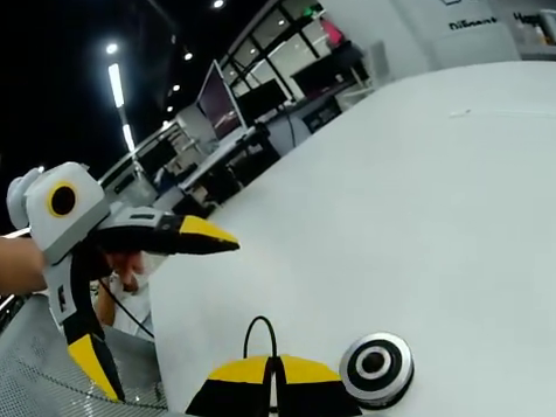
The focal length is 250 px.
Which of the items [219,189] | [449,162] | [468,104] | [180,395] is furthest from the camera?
[219,189]

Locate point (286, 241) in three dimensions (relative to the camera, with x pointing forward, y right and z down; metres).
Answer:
(0.306, 0.011, 0.041)

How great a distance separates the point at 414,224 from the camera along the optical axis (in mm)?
204

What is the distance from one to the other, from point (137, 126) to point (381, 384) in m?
4.959

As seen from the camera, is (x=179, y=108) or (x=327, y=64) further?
(x=179, y=108)

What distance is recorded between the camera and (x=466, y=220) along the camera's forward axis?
0.168 meters

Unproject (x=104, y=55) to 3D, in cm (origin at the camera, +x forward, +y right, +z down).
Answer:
(172.7, -176.8, -165.6)

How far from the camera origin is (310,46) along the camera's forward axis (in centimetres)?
293.7

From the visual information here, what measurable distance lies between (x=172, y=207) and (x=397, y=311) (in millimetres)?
3655

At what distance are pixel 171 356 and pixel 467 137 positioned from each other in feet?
1.568

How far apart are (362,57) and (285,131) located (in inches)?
41.57

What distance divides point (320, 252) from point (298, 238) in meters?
0.051

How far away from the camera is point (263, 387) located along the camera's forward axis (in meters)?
0.067

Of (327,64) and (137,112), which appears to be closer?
(327,64)

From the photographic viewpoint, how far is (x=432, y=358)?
0.338ft

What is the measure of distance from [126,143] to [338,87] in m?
4.025

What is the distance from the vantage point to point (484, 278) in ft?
0.392

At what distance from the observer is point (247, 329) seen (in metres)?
0.209

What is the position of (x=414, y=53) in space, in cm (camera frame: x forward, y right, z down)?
(152.0, 111.2, -131.5)

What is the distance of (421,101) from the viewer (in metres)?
0.492

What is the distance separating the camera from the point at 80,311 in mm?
119

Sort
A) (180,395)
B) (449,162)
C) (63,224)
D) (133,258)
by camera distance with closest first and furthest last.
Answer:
(63,224) → (180,395) → (133,258) → (449,162)
